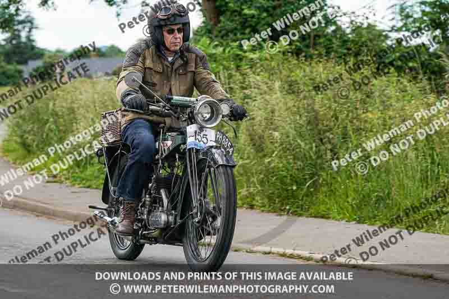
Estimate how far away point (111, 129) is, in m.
15.898
